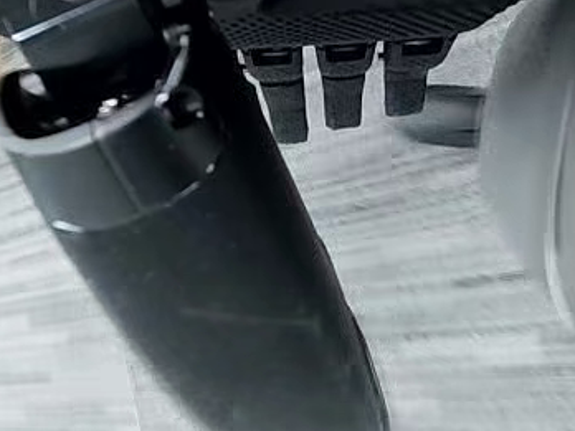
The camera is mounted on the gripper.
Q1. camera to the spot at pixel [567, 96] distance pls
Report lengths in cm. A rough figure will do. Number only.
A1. 8

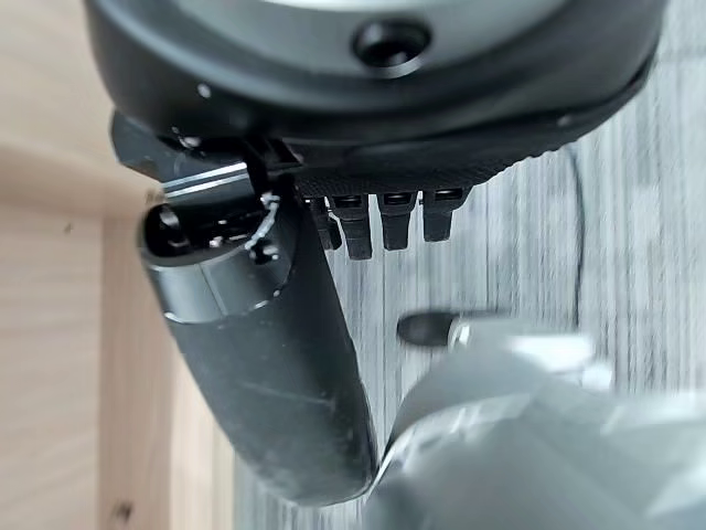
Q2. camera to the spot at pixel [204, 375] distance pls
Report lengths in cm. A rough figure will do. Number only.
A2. 7

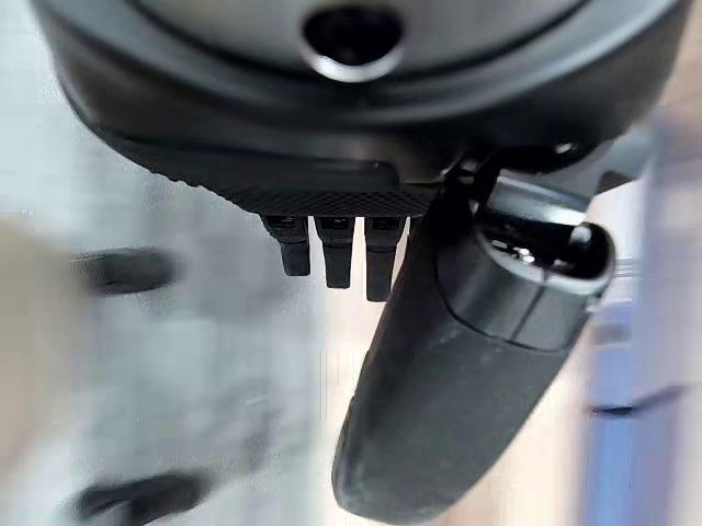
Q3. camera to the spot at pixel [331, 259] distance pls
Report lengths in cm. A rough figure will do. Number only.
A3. 17

